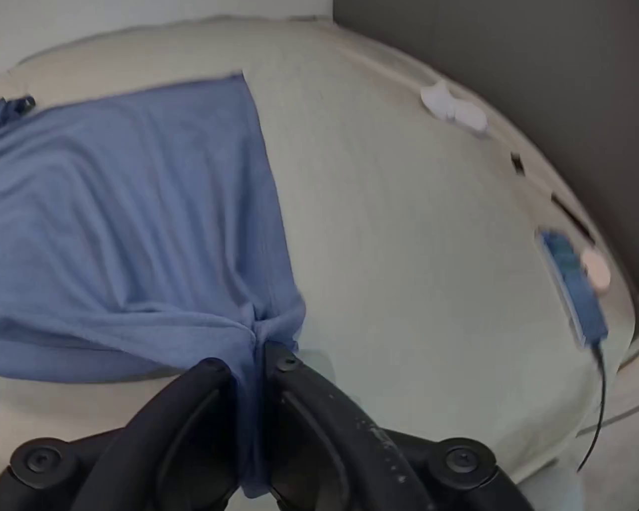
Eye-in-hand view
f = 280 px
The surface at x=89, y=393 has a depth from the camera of one hundred twenty millimetres.
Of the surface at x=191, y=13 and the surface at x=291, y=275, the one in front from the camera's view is the surface at x=291, y=275.
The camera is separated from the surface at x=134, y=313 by one hundred forty-seven millimetres.
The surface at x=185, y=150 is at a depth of two hundred fifty-eight millimetres.
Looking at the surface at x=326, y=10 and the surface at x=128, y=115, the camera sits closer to the surface at x=128, y=115.
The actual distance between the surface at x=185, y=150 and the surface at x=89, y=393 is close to two hundred forty-five millimetres.
